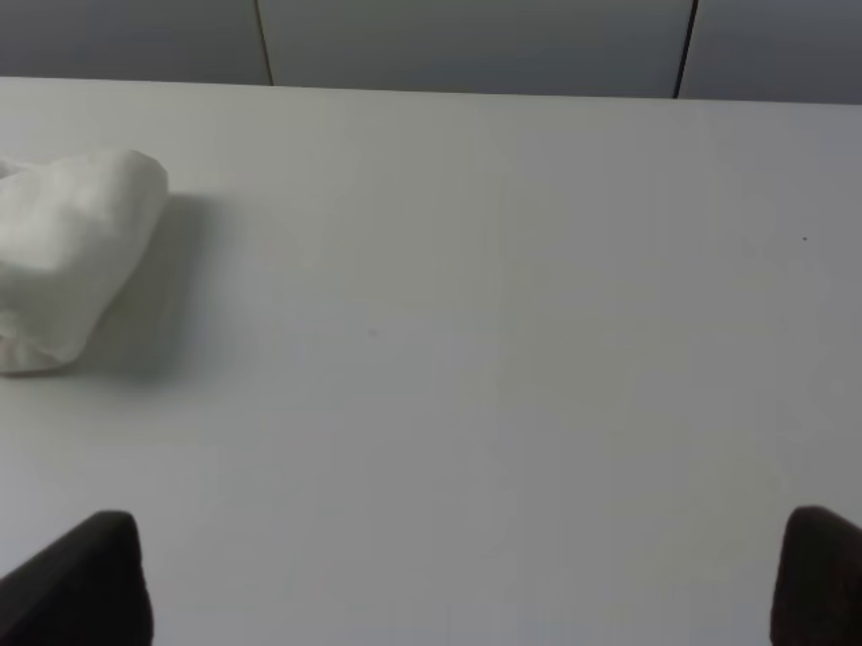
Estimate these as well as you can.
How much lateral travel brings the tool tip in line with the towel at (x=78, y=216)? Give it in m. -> left by 0.185
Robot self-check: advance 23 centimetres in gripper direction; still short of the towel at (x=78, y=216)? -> Yes
